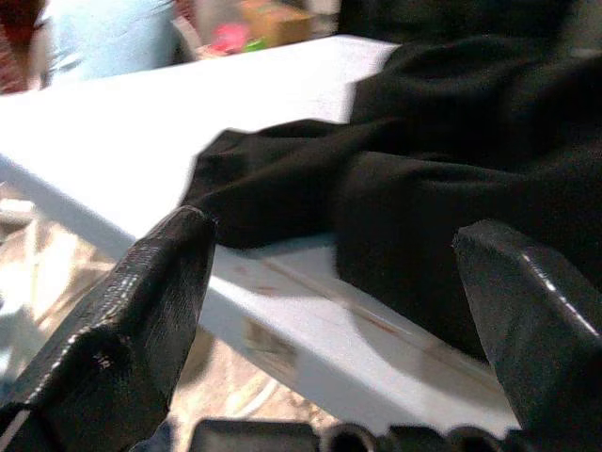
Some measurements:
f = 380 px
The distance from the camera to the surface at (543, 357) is 68 millimeters.
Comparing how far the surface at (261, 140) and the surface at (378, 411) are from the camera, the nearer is the surface at (378, 411).
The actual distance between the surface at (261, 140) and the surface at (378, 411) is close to 164 millimeters.
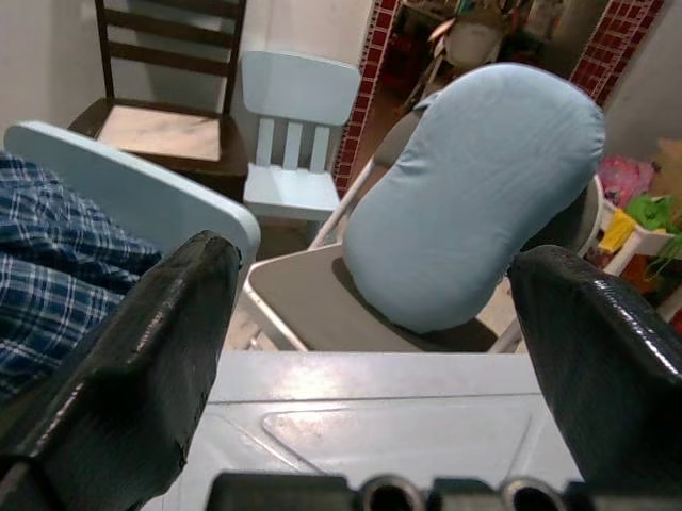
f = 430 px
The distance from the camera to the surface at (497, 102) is 709 millimeters.
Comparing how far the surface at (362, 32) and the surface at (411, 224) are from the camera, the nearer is the surface at (411, 224).
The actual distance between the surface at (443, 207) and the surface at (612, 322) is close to 672 millimeters.
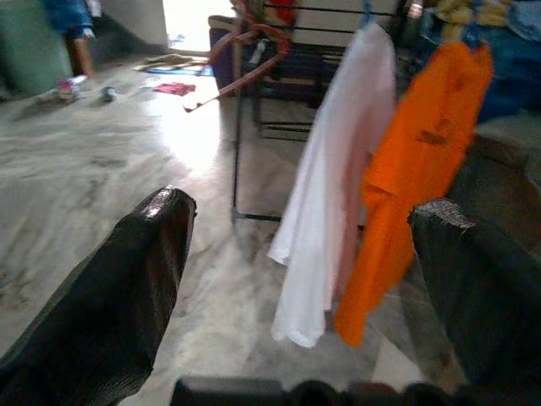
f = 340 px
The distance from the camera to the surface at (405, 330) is 928 millimeters.
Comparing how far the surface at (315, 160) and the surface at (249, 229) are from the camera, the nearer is the surface at (315, 160).
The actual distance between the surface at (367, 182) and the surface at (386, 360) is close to 567 millimeters.
